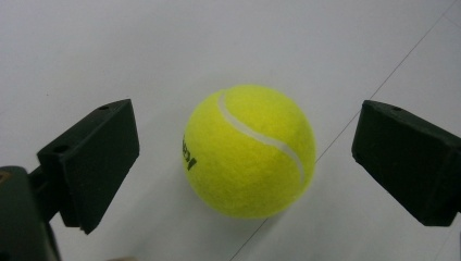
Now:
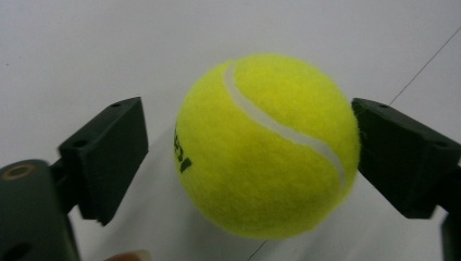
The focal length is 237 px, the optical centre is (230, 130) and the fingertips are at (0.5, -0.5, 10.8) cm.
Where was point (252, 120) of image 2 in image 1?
[236, 129]
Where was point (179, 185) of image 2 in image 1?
[187, 180]
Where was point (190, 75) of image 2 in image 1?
[192, 99]
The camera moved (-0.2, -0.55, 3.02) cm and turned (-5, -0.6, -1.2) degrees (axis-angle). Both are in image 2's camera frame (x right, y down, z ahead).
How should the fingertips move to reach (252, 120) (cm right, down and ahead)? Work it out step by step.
Same point in image 1: (236, 129)
Lens distortion: small
With the camera's turn undone = (236, 129) rotated by (5, 0.6, 1.2) degrees = (239, 108)
Shift in x = 239 − 252 = -13 px
Pixels from centre = 239 − 230 = 9 px
Depth = (focal length × move right − pixels from centre × move ahead) ÷ shift = (237 × (-0.2) − 9 × 3.02) ÷ (-13) = (-47.4 − 27.18) ÷ (-13) = -74.58 ÷ (-13) = 5.7 cm
Right of the camera = (x − centre x) × depth ÷ focal length = (252 − 230) × 5.7 ÷ 237 = 0.5 cm
Down from the camera = (y − centre y) × depth ÷ focal length = (120 − 130) × 5.7 ÷ 237 = -0.2 cm
Offset = (right, down, depth) − fingertips = (0.5, -0.2, 5.7) − (0.5, -0.5, 10.8) = (0.0, 0.3, -5.1) cm
Is that point where the fingertips would close? maybe
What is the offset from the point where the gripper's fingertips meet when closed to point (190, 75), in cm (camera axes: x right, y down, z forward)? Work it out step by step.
Same point in image 1: (192, 99)
Lens distortion: small
With the camera's turn undone = (192, 99) rotated by (5, 0.6, 1.2) degrees = (195, 77)
Shift in x = 195 − 190 = 5 px, too small to triangulate
Estimated depth ≈ 12.5 cm
Right of the camera = (x − centre x) × depth ÷ focal length = (190 − 230) × 12.5 ÷ 237 = -2.1 cm
Down from the camera = (y − centre y) × depth ÷ focal length = (75 − 130) × 12.5 ÷ 237 = -2.9 cm
Offset = (right, down, depth) − fingertips = (-2.1, -2.9, 12.5) − (0.5, -0.5, 10.8) = (-2.6, -2.4, 1.7) cm
Is that point where the fingertips would close? no
